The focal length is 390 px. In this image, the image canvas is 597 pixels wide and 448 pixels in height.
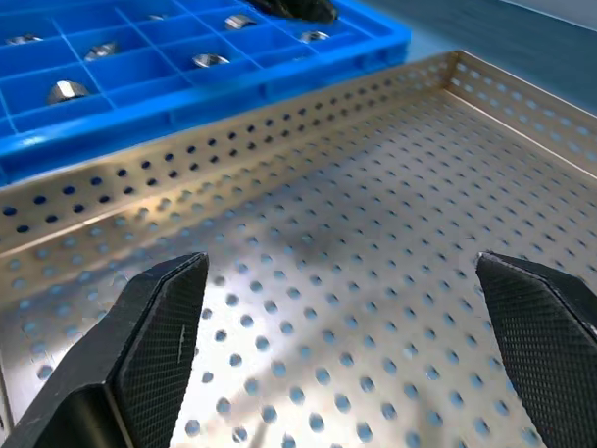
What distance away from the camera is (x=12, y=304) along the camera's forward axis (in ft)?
0.641

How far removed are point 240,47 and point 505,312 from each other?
13.59 inches

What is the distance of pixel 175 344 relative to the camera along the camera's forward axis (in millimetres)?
76

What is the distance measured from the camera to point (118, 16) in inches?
14.88

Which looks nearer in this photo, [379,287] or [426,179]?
[379,287]

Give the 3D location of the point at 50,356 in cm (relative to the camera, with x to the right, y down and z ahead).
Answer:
(-11.7, 6.2, 17.7)

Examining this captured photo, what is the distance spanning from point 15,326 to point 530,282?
0.222 metres

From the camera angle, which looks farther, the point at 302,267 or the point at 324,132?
the point at 324,132

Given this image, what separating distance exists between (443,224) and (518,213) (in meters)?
0.059

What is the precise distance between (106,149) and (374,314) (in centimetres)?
17.8

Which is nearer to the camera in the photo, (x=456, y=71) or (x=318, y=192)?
(x=318, y=192)

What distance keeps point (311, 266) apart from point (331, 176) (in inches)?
3.12

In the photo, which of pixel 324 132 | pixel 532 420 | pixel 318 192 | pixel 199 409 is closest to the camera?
pixel 532 420

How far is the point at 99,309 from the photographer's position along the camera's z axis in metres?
0.197

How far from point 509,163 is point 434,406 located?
21.4 centimetres

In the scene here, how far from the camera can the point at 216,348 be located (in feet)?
0.621

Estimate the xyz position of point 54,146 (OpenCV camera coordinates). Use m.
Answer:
(-0.129, -0.041, 0.199)

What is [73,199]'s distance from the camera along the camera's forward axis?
21.6 cm

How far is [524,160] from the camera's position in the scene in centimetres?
31.1

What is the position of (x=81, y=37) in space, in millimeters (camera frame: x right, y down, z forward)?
(-189, -163, 329)

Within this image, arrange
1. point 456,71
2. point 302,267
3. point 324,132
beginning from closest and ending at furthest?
point 302,267
point 324,132
point 456,71

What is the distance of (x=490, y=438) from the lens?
6.65 inches

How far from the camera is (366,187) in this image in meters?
0.273
